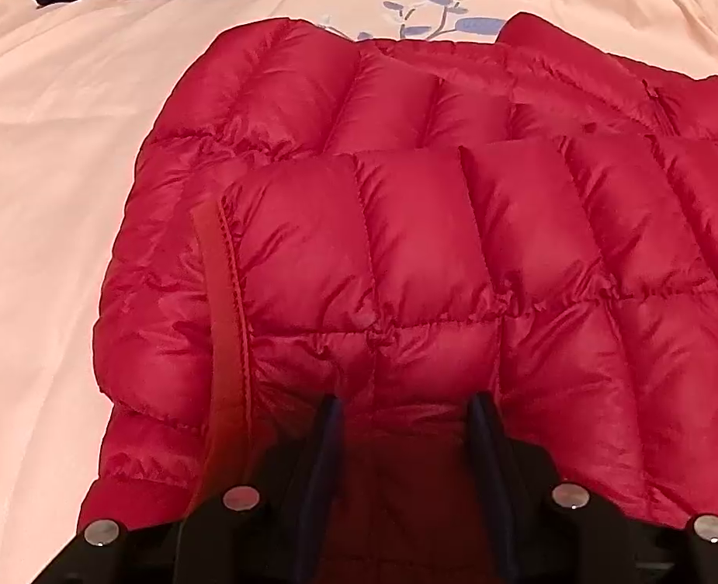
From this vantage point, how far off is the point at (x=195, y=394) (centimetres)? Roughly 12.1 centimetres.
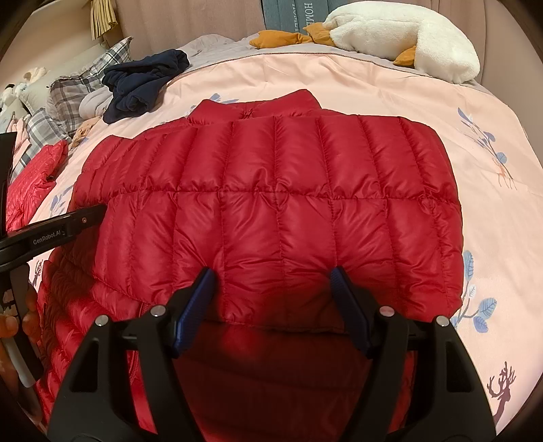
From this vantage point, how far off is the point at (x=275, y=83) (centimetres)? Roughly 39.9 centimetres.
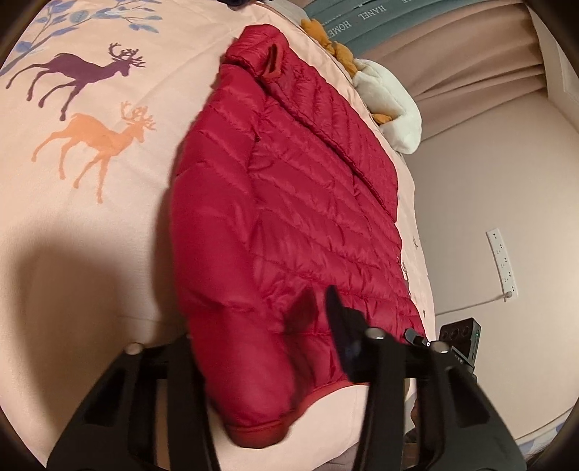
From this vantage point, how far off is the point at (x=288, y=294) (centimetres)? Roughly 12.6 centimetres.
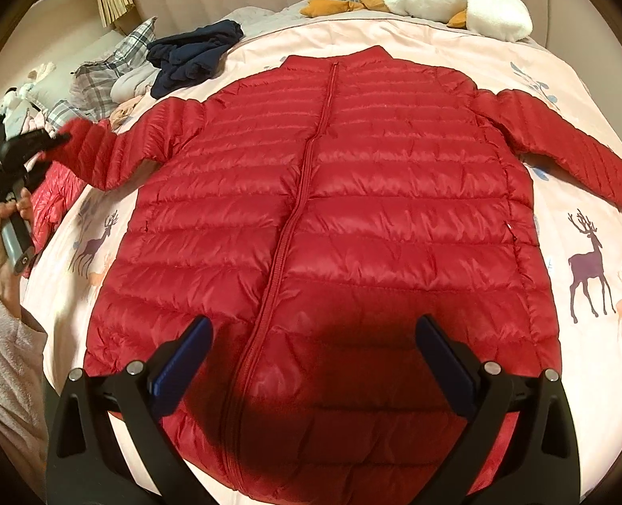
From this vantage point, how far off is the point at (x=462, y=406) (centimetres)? Roughly 6.0 centimetres.
